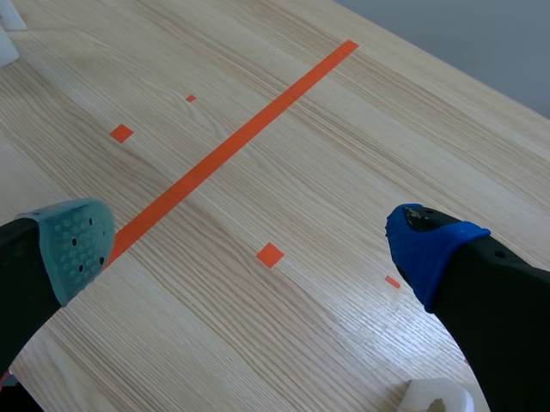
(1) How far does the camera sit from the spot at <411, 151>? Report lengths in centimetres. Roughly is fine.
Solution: 40 centimetres
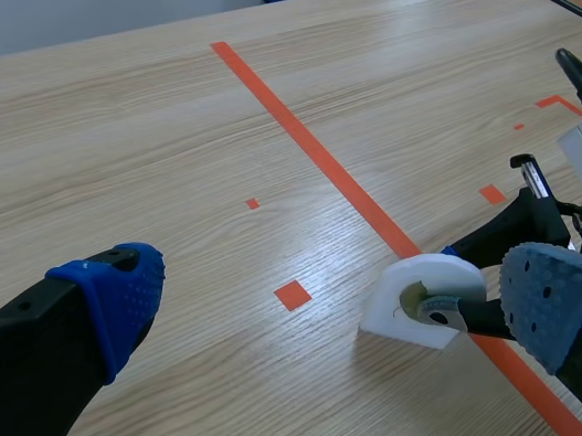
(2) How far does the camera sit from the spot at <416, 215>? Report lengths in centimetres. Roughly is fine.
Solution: 35 centimetres
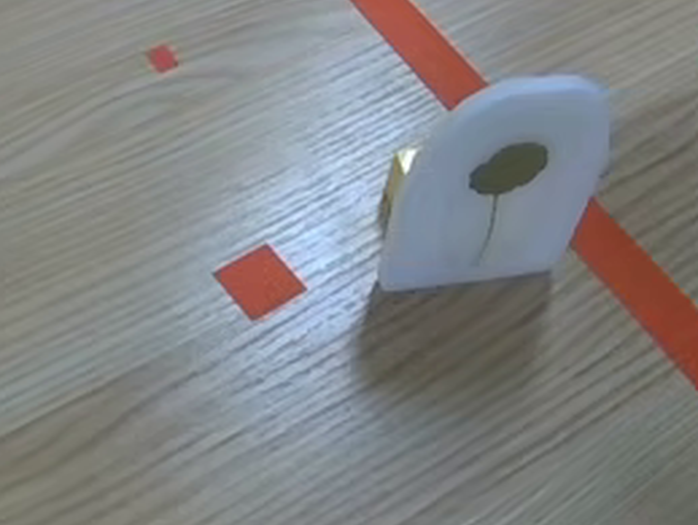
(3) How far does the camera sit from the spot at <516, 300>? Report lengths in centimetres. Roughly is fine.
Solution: 31 centimetres
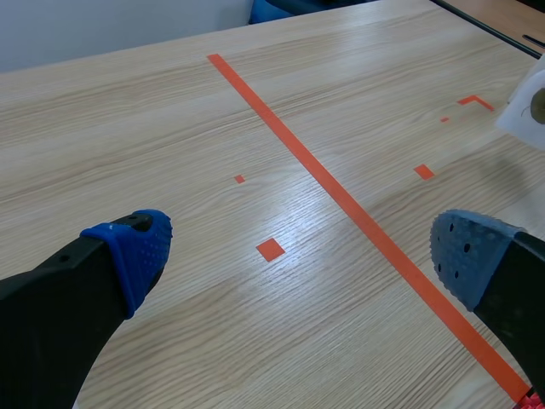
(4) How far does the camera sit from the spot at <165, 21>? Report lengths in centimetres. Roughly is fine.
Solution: 110 centimetres
